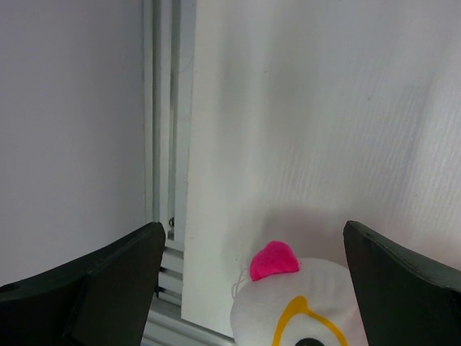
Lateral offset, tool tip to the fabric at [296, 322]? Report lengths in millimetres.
28 to the right
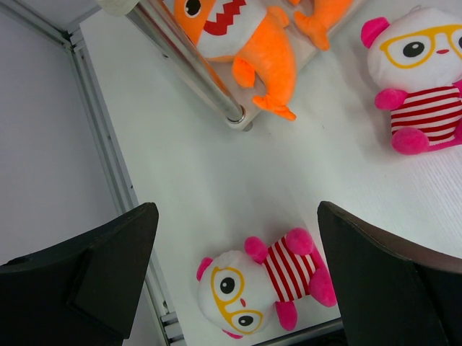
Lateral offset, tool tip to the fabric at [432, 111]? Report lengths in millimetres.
246 to the right
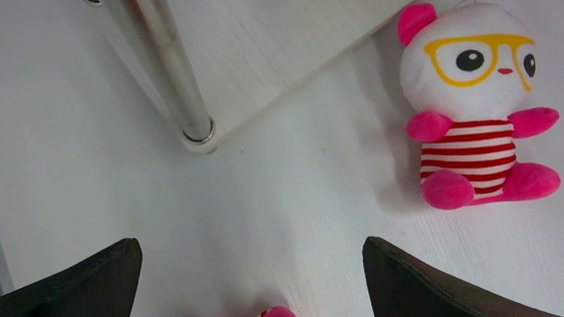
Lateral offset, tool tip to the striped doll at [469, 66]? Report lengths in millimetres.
188 to the right
